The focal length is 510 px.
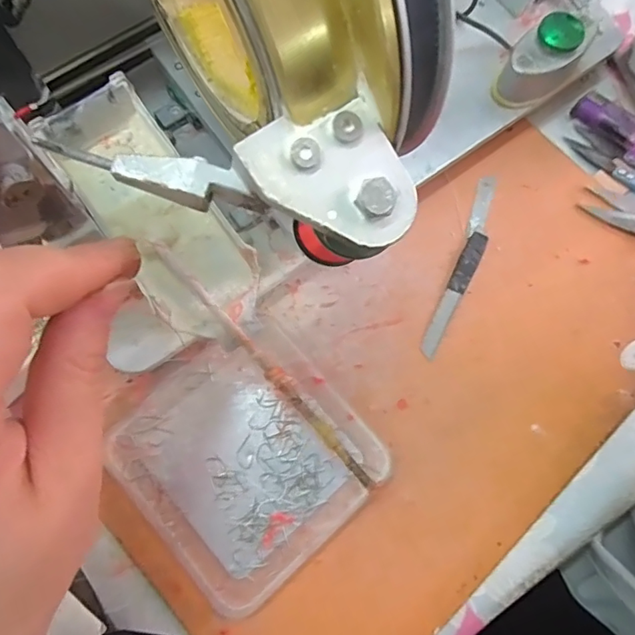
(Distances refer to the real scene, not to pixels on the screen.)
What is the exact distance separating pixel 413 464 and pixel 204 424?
10.7 cm

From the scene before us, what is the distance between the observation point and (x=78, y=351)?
138mm

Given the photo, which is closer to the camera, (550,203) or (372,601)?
(372,601)

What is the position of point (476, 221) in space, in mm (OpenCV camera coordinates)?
(91, -55, 290)

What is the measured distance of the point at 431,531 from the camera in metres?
0.247

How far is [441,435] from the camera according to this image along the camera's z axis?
260 millimetres

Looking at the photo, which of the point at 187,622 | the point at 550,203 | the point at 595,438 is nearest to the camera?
the point at 187,622

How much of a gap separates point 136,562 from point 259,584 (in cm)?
5.9

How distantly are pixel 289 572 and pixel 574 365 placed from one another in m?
0.180

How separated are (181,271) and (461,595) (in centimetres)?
20.5

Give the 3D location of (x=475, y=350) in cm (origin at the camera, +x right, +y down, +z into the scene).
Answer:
(8.4, 1.8, 27.2)

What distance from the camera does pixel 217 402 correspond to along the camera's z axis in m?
0.260

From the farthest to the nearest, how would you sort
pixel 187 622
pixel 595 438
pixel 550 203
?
1. pixel 550 203
2. pixel 595 438
3. pixel 187 622

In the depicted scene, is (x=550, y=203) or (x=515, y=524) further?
(x=550, y=203)

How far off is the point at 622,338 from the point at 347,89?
226 millimetres

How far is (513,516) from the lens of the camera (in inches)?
9.92

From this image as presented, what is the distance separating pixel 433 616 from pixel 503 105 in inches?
10.52

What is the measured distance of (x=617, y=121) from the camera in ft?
0.987

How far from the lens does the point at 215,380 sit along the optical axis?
0.262 m

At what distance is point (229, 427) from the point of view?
25.7 cm

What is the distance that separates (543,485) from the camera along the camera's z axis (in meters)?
0.255

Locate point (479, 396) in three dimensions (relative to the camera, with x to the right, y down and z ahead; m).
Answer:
(0.085, 0.041, 0.267)

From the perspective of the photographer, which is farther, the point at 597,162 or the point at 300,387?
the point at 597,162
